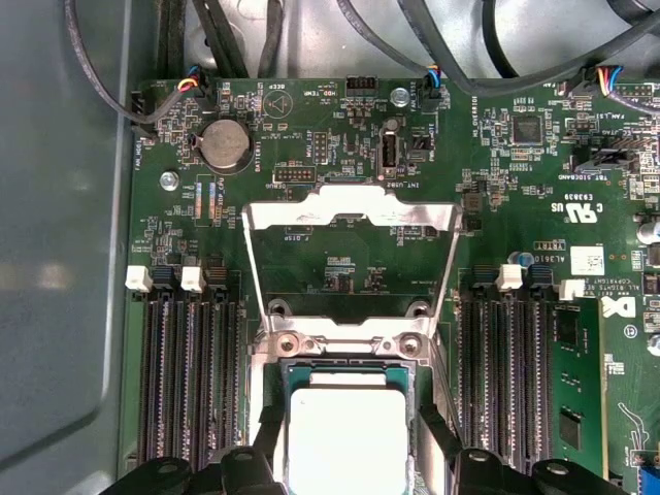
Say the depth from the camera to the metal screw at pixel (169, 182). The metal screw at pixel (169, 182) sits about 6.6 inches away.
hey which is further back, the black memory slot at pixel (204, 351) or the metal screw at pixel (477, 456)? That's the black memory slot.
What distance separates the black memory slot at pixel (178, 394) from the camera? Maybe 6.3 inches.
